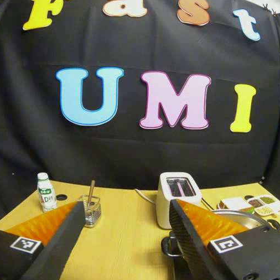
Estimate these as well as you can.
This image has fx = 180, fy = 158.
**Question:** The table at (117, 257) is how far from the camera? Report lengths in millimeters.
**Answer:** Approx. 413 mm.

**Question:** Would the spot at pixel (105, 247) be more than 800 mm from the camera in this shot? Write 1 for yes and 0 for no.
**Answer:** 0

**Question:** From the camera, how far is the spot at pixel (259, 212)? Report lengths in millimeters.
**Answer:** Approx. 539 mm.

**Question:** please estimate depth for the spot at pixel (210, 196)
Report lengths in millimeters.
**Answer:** Approx. 747 mm.

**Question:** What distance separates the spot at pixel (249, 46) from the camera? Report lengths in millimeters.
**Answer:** Approx. 751 mm.

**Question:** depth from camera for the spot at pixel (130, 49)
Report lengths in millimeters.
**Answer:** Approx. 755 mm.

